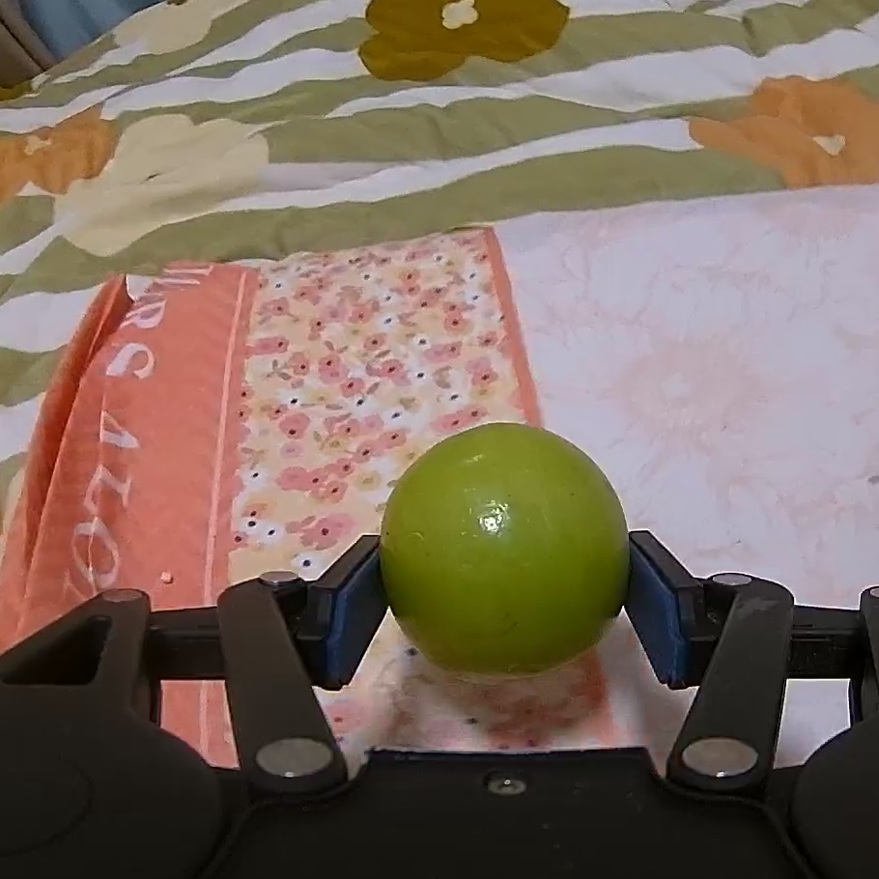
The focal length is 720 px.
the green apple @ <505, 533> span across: 46 mm.
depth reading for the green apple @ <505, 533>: 123 mm.
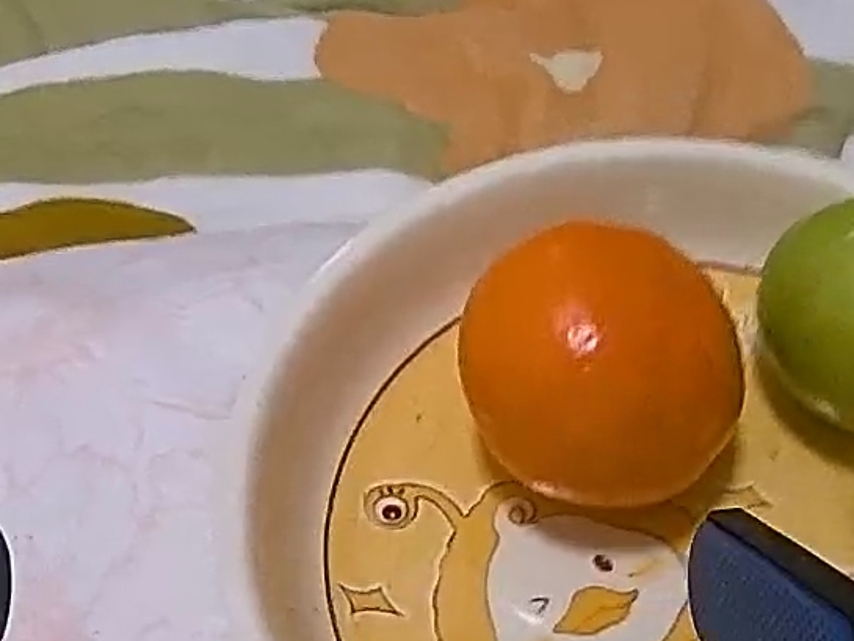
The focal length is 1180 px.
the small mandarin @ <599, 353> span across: 58 mm.
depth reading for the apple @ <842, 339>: 234 mm.
